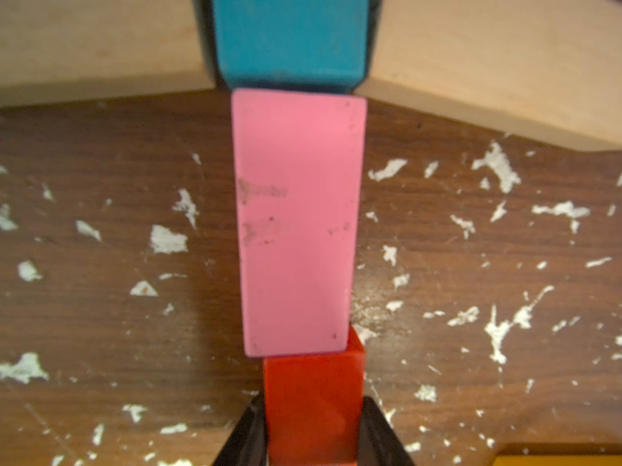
**Question:** how far from the red block at pixel (311, 379) are the gripper tips right now
**Answer:** Roughly 2.7 cm.

